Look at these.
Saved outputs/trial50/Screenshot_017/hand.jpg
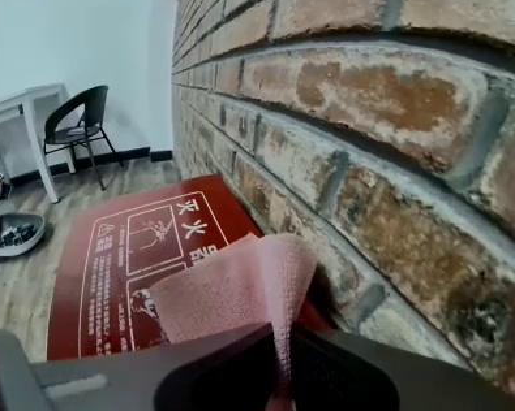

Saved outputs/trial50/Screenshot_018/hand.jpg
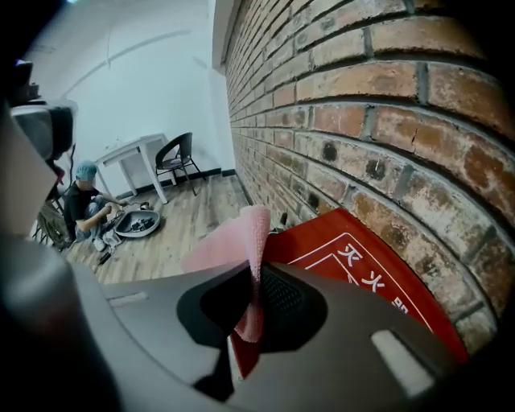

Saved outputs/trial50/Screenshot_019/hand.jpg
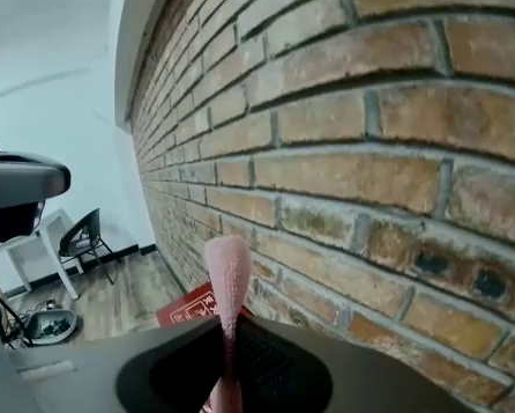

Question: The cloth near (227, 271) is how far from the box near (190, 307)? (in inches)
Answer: around 15.1 in

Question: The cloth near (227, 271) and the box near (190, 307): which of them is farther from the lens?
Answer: the box

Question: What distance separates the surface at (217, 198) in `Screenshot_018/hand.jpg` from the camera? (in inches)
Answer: around 49.2 in

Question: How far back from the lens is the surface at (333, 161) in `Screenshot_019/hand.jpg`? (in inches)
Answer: around 7.3 in

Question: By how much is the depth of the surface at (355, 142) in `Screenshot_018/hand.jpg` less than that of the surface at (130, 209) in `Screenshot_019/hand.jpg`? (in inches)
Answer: 57.2 in

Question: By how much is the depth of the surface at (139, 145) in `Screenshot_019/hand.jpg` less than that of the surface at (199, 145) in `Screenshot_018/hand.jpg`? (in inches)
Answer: 11.2 in

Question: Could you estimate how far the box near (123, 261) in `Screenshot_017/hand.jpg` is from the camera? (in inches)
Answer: around 5.7 in

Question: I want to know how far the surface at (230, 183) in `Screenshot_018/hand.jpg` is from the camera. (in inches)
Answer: around 60.1 in

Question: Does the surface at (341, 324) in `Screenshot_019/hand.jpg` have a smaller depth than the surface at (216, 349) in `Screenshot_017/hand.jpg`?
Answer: no

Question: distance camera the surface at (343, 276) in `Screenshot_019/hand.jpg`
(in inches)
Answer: around 7.8 in

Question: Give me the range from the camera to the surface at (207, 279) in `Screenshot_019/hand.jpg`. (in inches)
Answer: around 23.7 in

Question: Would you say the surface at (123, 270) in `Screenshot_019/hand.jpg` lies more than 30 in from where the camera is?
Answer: yes

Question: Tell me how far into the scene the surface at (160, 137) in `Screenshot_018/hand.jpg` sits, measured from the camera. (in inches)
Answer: around 46.3 in

